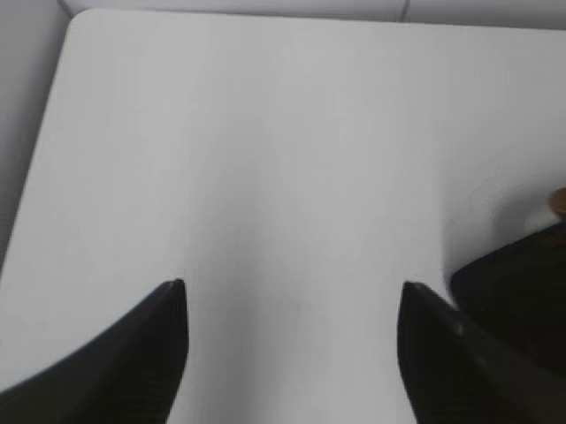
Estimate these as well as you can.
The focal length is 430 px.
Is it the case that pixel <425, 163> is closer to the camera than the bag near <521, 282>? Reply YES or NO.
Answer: NO.
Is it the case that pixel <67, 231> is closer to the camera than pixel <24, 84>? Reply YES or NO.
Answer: YES.
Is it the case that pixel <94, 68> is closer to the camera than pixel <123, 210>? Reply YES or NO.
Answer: NO.
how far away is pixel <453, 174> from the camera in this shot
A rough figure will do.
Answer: 0.41 meters.
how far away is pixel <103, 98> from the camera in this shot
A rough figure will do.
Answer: 0.46 meters.
